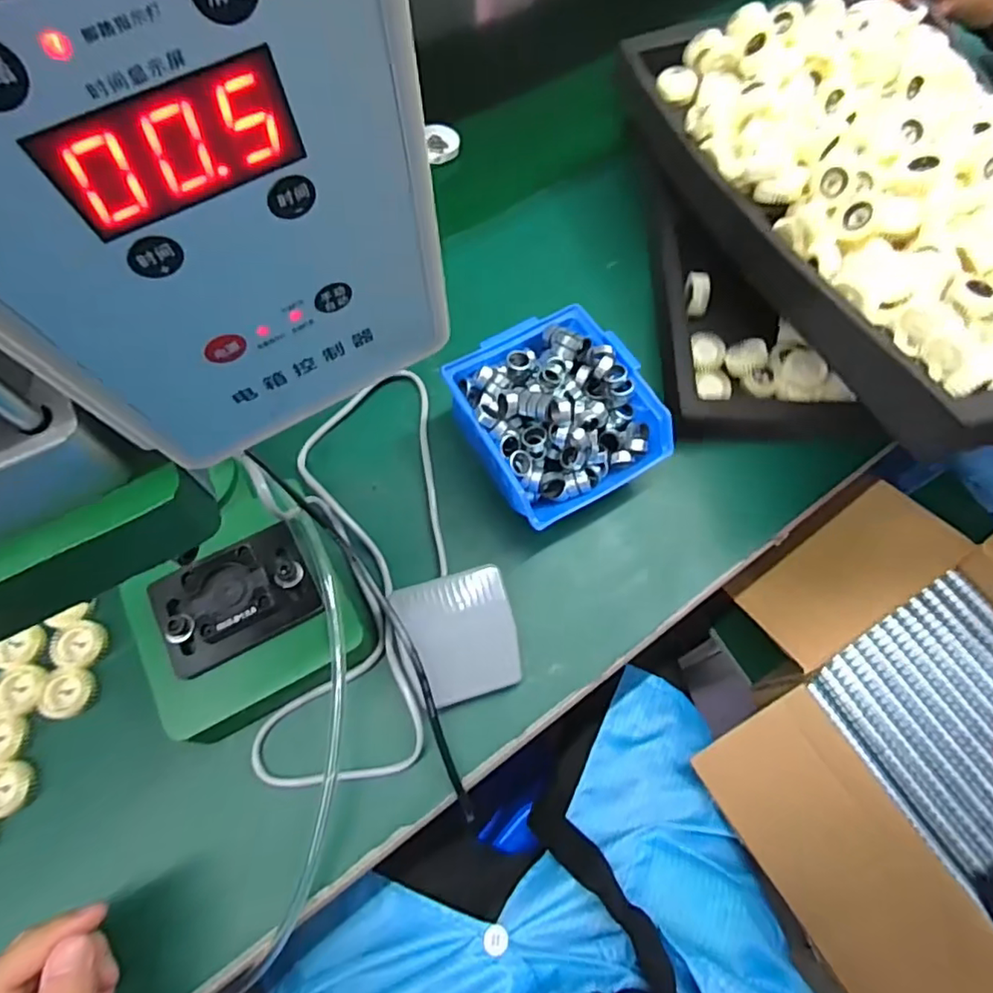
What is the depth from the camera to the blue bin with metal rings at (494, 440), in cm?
44.7
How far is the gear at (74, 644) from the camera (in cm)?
40.2
